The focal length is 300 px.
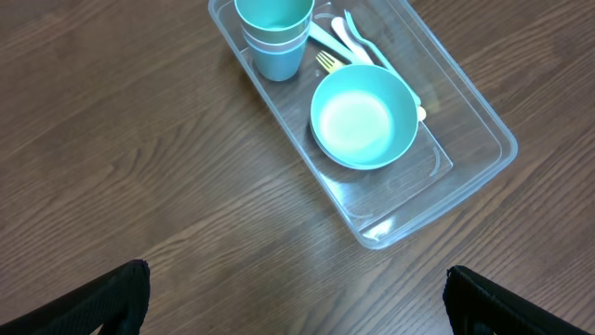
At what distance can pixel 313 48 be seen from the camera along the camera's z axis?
1.371 ft

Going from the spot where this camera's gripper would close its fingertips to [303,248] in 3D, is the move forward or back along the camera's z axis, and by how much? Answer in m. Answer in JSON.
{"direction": "forward", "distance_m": 0.272}

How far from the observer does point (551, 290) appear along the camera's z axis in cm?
35.7

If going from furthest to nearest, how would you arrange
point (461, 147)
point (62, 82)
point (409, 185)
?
point (62, 82), point (409, 185), point (461, 147)

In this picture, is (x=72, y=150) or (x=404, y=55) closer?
(x=404, y=55)

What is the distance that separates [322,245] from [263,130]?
6.43 inches

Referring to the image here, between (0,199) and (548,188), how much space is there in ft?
2.287

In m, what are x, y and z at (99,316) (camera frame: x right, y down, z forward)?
(-0.048, 0.036, 0.072)

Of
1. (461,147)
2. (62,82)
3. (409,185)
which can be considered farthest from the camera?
(62,82)

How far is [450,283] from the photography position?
0.092 m

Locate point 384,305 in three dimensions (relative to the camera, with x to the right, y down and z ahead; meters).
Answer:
(0.101, 0.162, 0.355)

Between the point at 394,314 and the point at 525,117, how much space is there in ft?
1.016

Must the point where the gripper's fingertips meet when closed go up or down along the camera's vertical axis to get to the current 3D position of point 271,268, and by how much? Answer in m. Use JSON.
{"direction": "down", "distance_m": 0.086}

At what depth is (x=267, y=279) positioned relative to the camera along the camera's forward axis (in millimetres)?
360

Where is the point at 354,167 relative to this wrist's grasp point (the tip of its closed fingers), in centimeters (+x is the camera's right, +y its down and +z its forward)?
(6.1, -3.5, 23.0)

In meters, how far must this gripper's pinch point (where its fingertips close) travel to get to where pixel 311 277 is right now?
0.283

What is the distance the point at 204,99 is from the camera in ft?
1.328

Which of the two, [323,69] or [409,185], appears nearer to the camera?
[409,185]

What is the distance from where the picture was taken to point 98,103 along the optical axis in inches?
15.90

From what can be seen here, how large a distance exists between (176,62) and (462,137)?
0.381 m

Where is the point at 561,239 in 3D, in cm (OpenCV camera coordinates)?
(32.4, 8.8, 36.9)

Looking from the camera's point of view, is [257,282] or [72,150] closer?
[257,282]

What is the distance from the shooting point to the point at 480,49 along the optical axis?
0.418m

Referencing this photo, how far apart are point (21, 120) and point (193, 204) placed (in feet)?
0.866

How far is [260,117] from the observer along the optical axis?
39.9 centimetres

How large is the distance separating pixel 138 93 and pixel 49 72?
13.2 cm

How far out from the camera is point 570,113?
1.312ft
